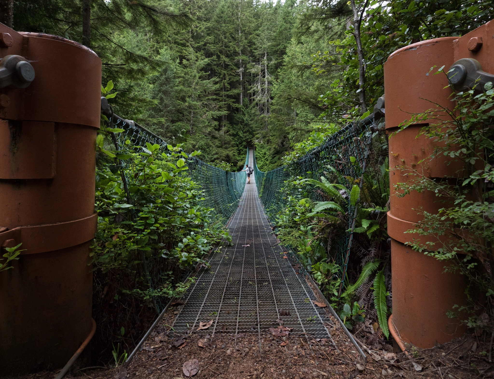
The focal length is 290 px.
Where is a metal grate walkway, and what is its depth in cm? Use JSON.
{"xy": [251, 282], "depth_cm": 325.7}
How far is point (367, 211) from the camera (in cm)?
257.3
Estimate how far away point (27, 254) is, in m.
1.699
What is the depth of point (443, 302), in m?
1.771
